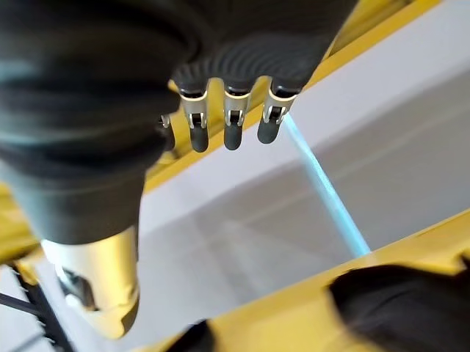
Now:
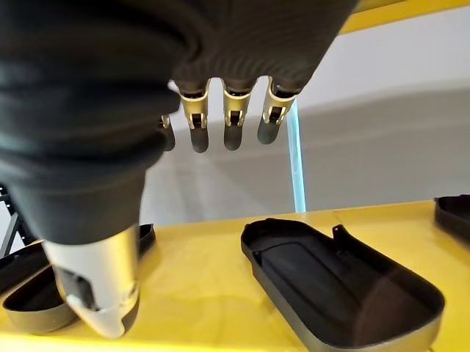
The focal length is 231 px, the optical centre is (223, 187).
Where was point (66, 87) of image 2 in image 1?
on the gripper
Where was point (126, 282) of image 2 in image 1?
on the gripper
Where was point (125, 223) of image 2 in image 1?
on the gripper
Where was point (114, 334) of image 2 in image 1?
on the gripper
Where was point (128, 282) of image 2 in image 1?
on the gripper
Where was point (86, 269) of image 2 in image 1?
on the gripper
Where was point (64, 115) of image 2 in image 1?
on the gripper
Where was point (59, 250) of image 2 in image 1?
on the gripper
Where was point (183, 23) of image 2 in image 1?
on the gripper
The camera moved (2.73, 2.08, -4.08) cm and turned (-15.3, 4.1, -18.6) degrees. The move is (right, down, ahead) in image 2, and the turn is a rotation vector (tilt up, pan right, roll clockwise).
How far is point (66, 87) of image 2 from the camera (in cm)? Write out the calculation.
Match in image 1: it moves with the camera, so can't triangulate
Depth ~ 4.4 cm
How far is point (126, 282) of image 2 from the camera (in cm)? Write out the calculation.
Match in image 1: it moves with the camera, so can't triangulate
Depth ~ 7.8 cm
